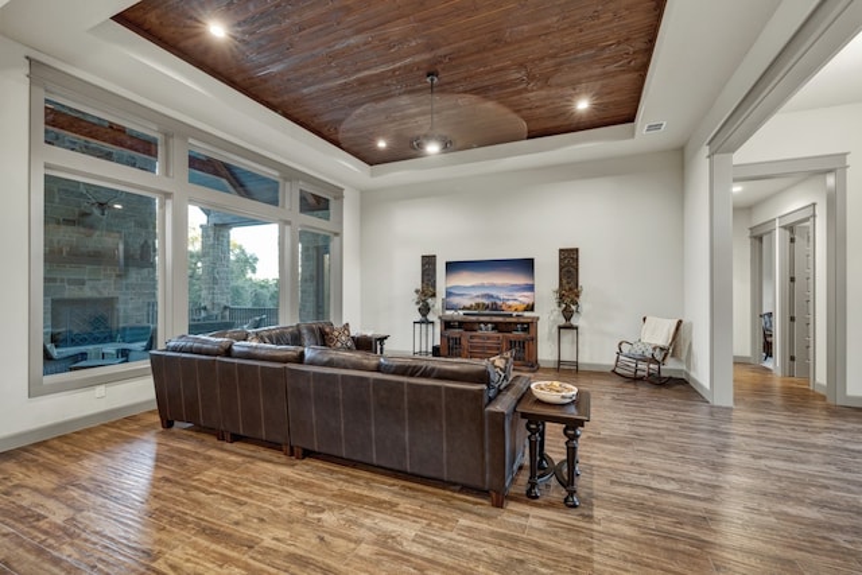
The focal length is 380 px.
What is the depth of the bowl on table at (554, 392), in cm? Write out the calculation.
Edge pixels: (530, 389), (577, 395)
True size: about 30.3 cm
Size in pixels = sqrt((577 - 530)^2 + (395 - 389)^2) = 47 px
Depth = focal length * true size / size in pixels = 380 * 30.3 / 47 = 245.0 cm
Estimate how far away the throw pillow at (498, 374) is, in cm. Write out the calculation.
Edge pixels: (491, 356), (493, 397)
True size: about 27.0 cm
Size in pixels = sqrt((493 - 491)^2 + (397 - 356)^2) = 41 px
Depth = focal length * true size / size in pixels = 380 * 27.0 / 41 = 250.2 cm
